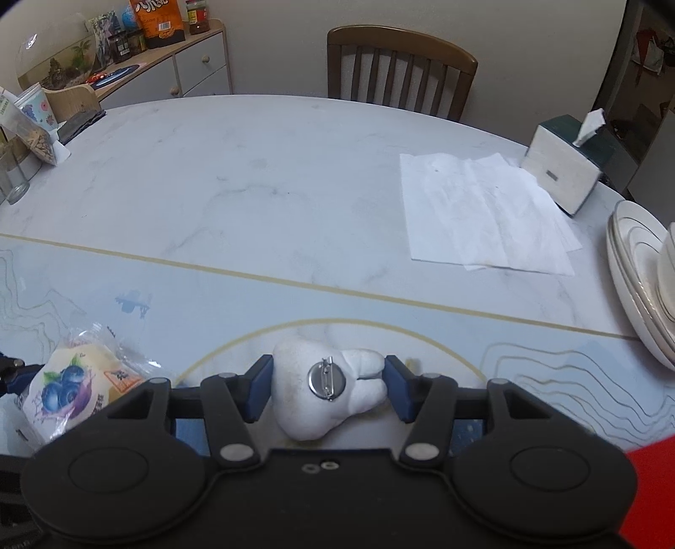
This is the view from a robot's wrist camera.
Query: Can you tell how far point (x=475, y=381) is from the camera, in m? Roughly is fine.
Result: 0.18 m
Query: What's the length of the vector from point (x=293, y=298) to point (x=475, y=381), in m? Roughly is fine.
Result: 0.13 m
Query: Which has more distance from the camera: point (x=219, y=348) or point (x=359, y=354)?
Result: Point (x=219, y=348)
Query: Is point (x=527, y=212) farther from the camera than point (x=293, y=298)? (Y/N)
Result: Y
